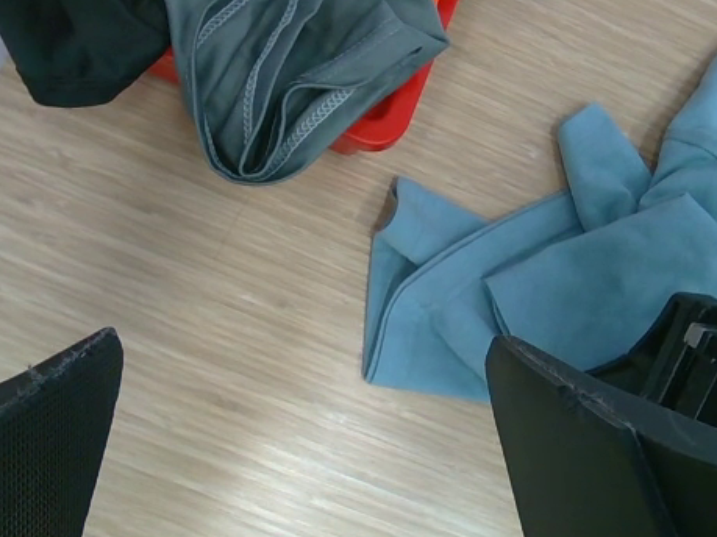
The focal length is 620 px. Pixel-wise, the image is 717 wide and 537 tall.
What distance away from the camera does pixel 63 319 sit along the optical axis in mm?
352

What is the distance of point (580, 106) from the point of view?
431mm

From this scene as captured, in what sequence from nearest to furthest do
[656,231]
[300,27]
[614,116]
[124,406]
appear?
[300,27] → [124,406] → [656,231] → [614,116]

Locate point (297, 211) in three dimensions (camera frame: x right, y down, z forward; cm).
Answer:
(-3.9, -3.6, 38.6)

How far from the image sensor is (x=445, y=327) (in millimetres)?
391

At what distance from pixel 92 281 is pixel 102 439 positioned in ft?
0.813

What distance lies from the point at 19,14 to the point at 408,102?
18.6cm

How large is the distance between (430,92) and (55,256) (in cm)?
26.0

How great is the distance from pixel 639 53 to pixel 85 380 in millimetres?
447

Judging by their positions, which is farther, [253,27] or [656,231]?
[656,231]

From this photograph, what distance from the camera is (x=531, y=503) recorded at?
125mm

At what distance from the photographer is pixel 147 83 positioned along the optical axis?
0.380 m

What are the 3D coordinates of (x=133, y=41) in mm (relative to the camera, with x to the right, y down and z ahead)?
(-108, -109, 288)

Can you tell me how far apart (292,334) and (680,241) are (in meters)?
0.239

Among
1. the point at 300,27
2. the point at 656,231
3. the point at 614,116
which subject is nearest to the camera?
the point at 300,27

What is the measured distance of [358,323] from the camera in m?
0.383

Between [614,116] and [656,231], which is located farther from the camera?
[614,116]

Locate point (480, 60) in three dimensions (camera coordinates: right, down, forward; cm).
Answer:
(8.2, -14.2, 42.2)

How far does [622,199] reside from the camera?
401 millimetres

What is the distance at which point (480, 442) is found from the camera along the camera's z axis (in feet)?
1.268

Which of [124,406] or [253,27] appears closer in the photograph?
[253,27]

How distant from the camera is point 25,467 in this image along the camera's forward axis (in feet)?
0.317

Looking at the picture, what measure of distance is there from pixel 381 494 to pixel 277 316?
125mm
